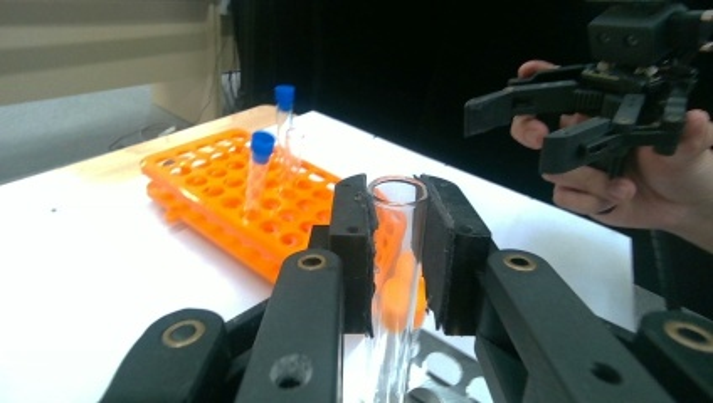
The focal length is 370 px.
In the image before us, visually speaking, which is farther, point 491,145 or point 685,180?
point 491,145

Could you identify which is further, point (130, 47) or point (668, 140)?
point (130, 47)

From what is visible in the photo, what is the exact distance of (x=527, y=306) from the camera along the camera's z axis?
6.1cm

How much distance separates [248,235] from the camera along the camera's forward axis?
0.282 m

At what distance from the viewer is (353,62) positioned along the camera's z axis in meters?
1.255

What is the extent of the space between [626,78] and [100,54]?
1652 mm

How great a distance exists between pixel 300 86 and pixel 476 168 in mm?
764

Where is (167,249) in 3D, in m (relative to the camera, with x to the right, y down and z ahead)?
(-0.166, 0.042, 0.318)

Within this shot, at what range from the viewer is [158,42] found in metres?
1.494

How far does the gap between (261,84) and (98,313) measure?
1.307m

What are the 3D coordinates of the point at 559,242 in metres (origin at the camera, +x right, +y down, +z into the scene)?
(0.232, 0.047, 0.417)

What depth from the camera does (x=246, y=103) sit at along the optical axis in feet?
4.884

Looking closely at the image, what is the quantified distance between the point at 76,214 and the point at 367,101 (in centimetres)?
104.3

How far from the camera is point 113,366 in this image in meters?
0.229

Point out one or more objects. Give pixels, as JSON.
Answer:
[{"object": "uncapped clear tube", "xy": [392, 277]}]

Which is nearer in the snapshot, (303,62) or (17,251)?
(17,251)

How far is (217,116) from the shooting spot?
1793mm

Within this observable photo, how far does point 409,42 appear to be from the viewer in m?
1.099
